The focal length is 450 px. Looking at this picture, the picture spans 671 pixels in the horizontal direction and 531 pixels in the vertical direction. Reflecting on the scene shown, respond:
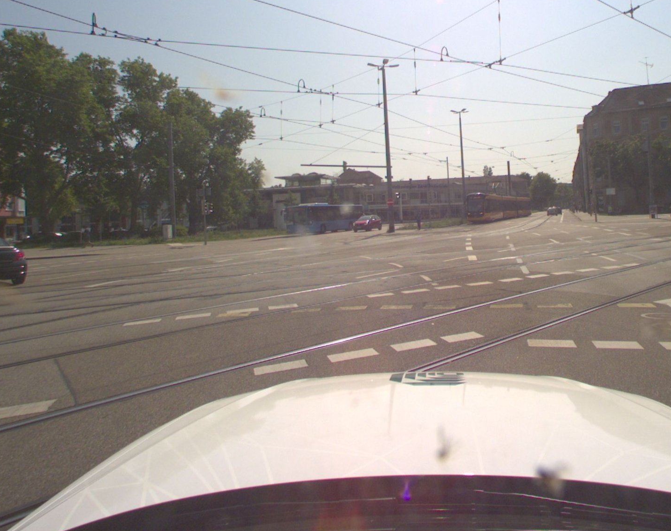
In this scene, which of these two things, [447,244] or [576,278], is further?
[447,244]

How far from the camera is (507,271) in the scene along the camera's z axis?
9.99 metres

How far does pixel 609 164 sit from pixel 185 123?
52.9m

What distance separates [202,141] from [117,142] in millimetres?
9022

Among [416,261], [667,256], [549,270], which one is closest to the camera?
[549,270]

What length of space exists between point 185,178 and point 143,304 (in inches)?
1939

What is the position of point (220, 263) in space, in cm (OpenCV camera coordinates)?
(-405, -17, 1796)

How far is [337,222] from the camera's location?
4805 cm

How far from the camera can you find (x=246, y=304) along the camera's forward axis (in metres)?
8.40

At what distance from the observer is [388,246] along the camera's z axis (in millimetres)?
21293

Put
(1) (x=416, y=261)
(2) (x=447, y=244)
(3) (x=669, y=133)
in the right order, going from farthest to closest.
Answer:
1. (3) (x=669, y=133)
2. (2) (x=447, y=244)
3. (1) (x=416, y=261)

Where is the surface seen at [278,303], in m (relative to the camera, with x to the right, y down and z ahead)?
(-0.91, 0.61, 8.42)

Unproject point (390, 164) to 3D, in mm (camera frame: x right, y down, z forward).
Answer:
(4567, -8138, 36018)

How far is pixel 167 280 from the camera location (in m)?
13.1

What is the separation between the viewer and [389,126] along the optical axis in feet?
117

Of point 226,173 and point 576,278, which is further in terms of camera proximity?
point 226,173

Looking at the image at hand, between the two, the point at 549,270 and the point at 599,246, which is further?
the point at 599,246

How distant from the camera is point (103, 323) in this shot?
7953 mm

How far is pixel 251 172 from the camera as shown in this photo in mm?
63224

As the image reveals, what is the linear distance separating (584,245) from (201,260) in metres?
15.2

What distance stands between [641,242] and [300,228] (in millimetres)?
32514

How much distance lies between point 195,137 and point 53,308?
46491 millimetres

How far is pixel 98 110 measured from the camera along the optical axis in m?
46.2
